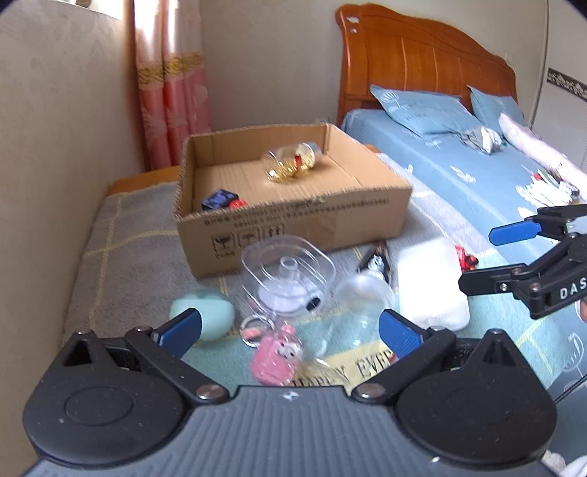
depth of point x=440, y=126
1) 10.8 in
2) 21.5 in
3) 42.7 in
3) 42.7 in

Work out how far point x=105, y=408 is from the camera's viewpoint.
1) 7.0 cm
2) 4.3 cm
2) 4.3 cm

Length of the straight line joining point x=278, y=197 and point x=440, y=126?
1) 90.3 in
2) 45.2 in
2) 45.2 in

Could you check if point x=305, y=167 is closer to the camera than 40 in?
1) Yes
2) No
1) Yes

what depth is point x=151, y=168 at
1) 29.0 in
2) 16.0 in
1) 29.0 in

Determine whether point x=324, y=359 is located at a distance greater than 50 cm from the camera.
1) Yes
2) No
2) No

